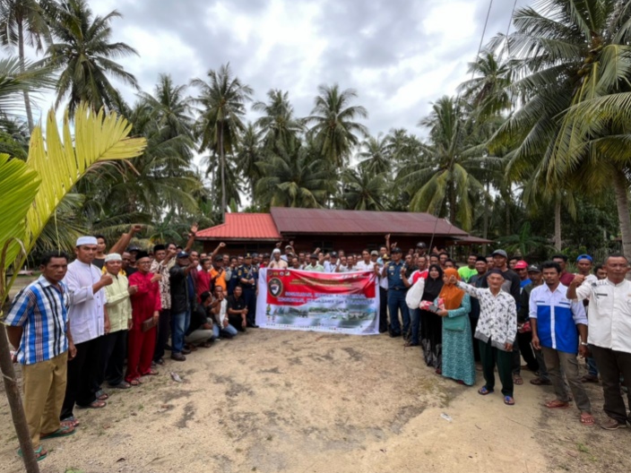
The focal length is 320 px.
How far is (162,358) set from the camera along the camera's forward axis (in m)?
5.09

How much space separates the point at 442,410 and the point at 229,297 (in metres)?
4.71

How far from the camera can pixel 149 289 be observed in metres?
4.37

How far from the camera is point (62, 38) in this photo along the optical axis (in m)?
15.4

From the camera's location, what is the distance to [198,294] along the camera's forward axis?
5.79 m

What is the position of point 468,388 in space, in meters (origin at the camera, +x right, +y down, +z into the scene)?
(2.05, 2.05, 4.38)

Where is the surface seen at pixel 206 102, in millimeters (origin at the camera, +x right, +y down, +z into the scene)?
(-8292, -10162, 24382)

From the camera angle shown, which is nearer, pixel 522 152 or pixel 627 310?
pixel 627 310

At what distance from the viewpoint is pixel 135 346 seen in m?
4.32

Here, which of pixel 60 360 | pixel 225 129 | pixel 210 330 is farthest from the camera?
pixel 225 129

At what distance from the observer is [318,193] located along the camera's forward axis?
2573cm

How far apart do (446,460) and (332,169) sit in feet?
86.4

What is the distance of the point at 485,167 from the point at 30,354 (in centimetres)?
2428

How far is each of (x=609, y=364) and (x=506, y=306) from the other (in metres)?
1.05

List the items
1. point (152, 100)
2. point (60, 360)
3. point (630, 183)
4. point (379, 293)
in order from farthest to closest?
point (152, 100) > point (630, 183) > point (379, 293) > point (60, 360)

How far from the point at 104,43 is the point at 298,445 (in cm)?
2031

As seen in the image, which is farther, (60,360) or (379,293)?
(379,293)

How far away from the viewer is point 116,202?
54.0ft

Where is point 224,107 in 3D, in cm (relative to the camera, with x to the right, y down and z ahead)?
(-688, -969, 2424)

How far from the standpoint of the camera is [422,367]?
5.04m

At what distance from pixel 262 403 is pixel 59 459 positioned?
194 centimetres

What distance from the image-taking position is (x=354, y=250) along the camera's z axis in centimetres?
1606

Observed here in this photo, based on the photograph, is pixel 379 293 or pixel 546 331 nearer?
pixel 546 331
